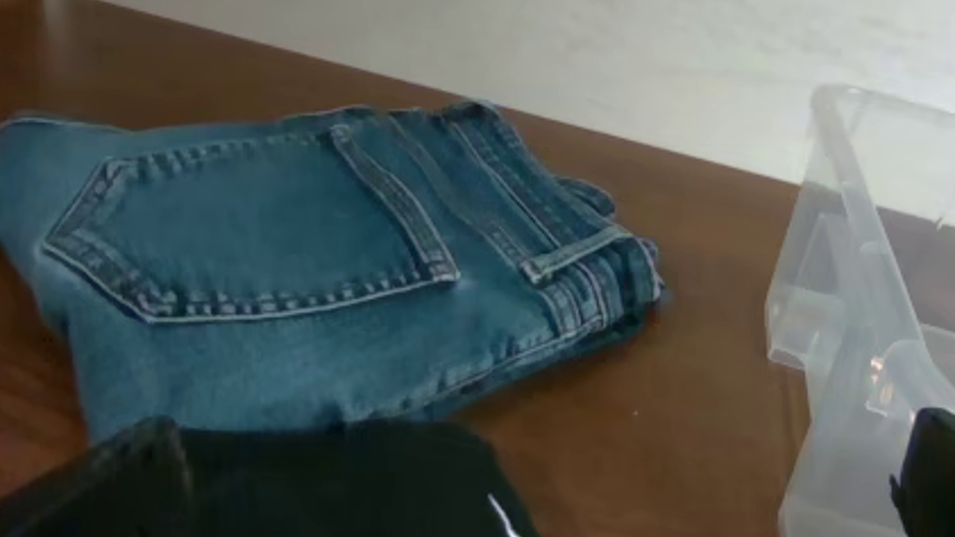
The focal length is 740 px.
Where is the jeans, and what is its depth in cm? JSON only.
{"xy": [311, 270], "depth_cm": 31.2}
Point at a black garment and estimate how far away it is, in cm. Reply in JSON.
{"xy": [357, 510], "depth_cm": 24.4}
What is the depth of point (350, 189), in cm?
36.7
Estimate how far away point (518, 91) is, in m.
0.635
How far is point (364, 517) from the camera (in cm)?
24.2
